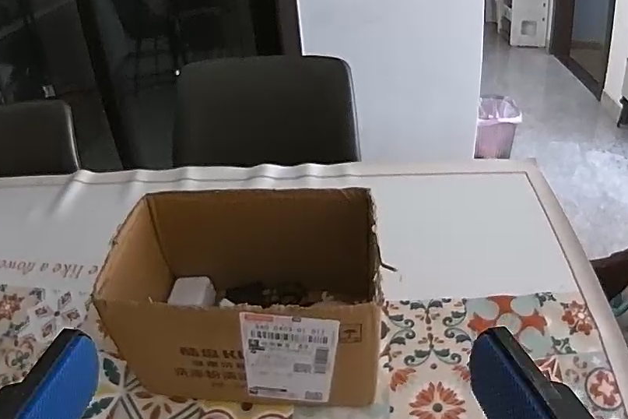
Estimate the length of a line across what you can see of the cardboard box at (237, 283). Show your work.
True span ≈ 20.3 cm
Opposite edges: (237, 190), (237, 400)
Apparent span = 400 - 190 = 210 px
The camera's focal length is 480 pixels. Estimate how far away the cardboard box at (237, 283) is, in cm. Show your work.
Distance from the camera = focal length · true span / apparent span = 480 · 20.3 / 210 = 46.4 cm
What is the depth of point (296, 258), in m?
0.503
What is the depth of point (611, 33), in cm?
217.6
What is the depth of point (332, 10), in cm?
142.0
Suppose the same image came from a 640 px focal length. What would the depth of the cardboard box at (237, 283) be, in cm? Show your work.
Distance from the camera = focal length · true span / apparent span = 640 · 20.3 / 210 = 61.9 cm
